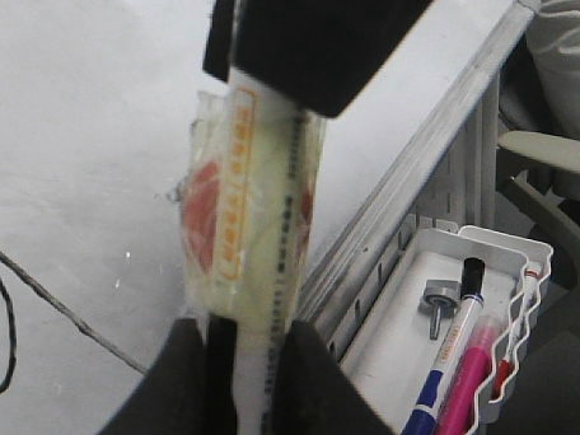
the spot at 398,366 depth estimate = 44.6 centimetres
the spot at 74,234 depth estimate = 21.6 centimetres
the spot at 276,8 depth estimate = 9.2 centimetres
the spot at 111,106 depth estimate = 24.9 centimetres
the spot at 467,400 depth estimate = 40.8 centimetres
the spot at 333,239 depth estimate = 28.8 centimetres
